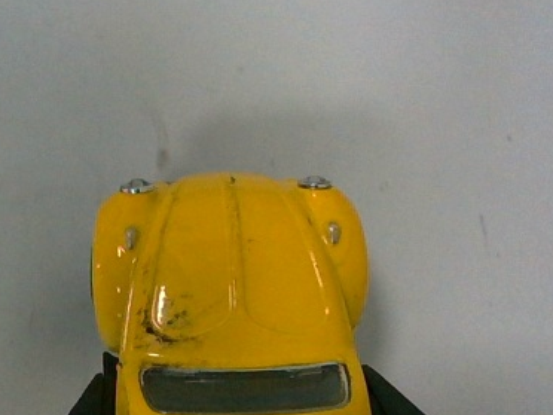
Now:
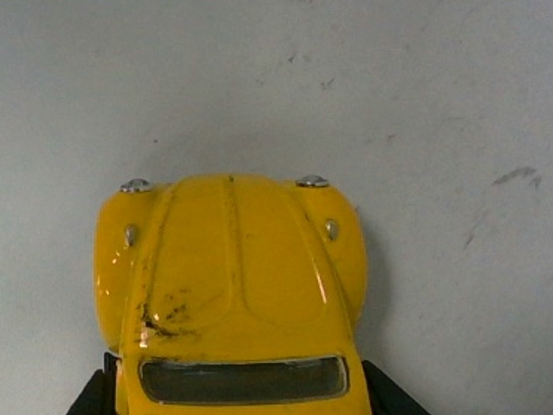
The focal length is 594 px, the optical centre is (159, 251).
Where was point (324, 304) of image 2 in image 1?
moved
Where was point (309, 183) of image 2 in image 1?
moved
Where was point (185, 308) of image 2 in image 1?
moved
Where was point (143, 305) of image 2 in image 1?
moved
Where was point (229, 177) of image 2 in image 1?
moved
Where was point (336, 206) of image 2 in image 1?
moved
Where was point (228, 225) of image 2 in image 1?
moved
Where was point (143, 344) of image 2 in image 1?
moved
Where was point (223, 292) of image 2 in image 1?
moved
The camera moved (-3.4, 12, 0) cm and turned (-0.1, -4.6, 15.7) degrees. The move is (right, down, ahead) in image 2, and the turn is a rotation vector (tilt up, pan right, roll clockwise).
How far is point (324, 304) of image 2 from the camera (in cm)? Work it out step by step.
In image 1: it moved, so can't triangulate
Depth by eye ≈ 8.9 cm
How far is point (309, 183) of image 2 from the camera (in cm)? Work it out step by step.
In image 1: it moved, so can't triangulate
Depth by eye ≈ 10.3 cm
